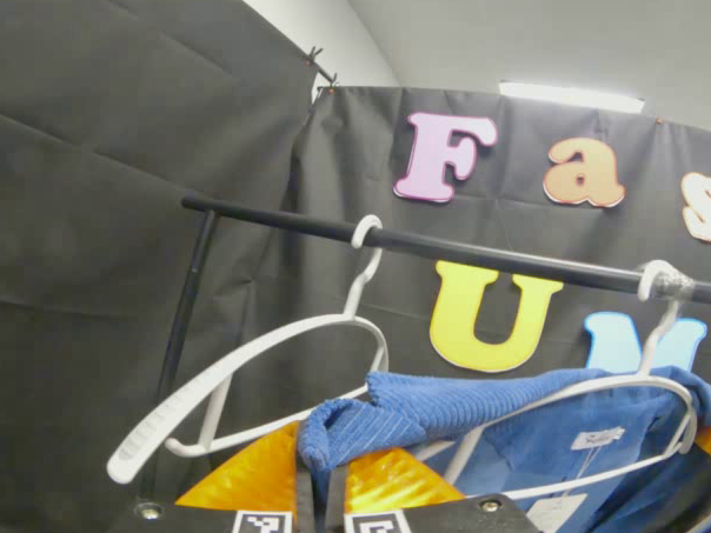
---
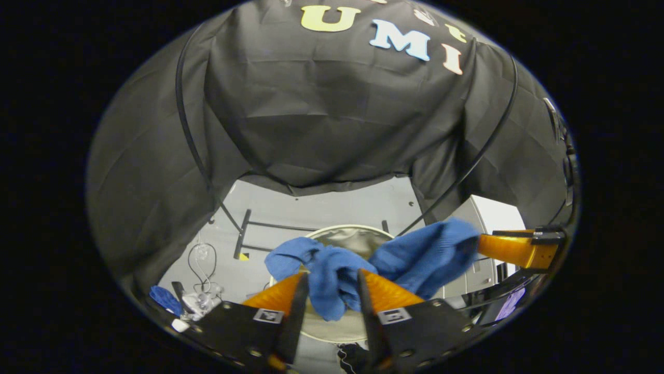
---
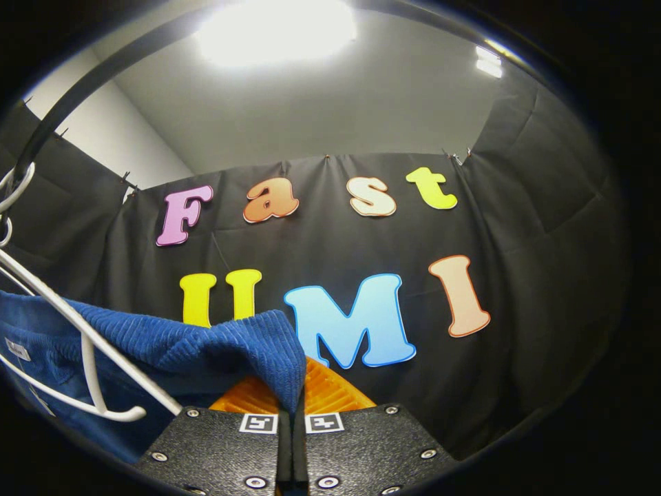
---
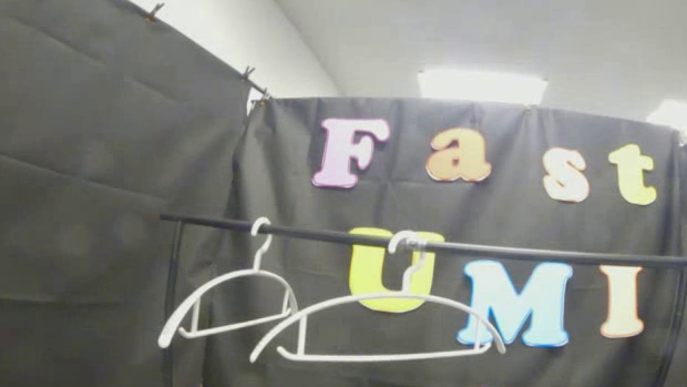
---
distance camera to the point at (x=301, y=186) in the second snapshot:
114.5 centimeters
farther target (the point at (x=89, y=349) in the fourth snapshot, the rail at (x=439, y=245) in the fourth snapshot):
The point at (x=89, y=349) in the fourth snapshot
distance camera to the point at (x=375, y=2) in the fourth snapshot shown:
230.2 centimeters
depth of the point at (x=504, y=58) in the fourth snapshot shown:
256.0 centimeters
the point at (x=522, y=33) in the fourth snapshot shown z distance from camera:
221.1 centimeters
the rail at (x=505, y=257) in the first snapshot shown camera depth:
27.8 centimeters
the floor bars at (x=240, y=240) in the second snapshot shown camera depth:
85.0 centimeters
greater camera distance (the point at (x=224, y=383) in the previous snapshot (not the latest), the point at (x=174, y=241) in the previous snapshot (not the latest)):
The point at (x=174, y=241) in the previous snapshot (not the latest)
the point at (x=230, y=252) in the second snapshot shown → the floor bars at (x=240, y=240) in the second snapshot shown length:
12.1 centimeters
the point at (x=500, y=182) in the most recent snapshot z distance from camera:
122.9 centimeters
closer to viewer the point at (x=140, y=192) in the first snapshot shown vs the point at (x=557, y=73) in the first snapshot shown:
The point at (x=140, y=192) in the first snapshot shown
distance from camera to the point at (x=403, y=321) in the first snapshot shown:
97.2 centimeters
